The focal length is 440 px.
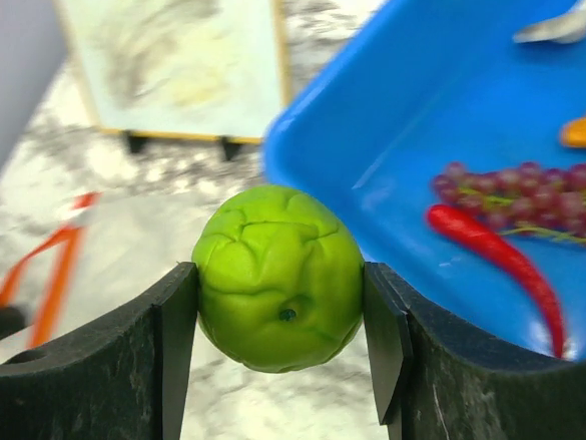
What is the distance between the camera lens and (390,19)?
337 mm

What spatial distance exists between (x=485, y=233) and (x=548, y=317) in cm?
7.9

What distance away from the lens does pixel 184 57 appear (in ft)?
1.529

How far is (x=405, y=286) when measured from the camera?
11.5 cm

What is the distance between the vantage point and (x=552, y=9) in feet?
1.352

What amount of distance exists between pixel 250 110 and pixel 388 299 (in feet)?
1.252

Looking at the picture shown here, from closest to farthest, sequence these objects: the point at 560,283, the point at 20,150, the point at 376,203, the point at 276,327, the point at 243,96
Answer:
the point at 276,327, the point at 560,283, the point at 376,203, the point at 243,96, the point at 20,150

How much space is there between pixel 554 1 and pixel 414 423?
1.565ft

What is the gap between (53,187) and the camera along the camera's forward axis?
62.2 cm

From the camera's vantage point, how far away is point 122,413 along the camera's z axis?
77 mm

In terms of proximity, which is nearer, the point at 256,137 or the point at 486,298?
the point at 486,298

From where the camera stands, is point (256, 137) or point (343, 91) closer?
point (343, 91)

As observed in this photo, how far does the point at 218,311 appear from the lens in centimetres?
13.1

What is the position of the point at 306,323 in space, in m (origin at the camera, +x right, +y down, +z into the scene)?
(0.004, 0.031, 0.130)

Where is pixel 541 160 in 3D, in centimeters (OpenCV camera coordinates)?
(21.9, -5.2, 37.5)

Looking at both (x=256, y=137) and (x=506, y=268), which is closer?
(x=506, y=268)

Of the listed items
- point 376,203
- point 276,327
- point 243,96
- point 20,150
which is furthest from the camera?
point 20,150

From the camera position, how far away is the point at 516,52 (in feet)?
1.357

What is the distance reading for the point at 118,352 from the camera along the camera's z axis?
0.078 meters

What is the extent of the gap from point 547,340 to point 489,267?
2.77 inches

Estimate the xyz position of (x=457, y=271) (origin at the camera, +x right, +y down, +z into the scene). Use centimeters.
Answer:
(14.3, 4.5, 37.5)

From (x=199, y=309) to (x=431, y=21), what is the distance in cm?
33.6
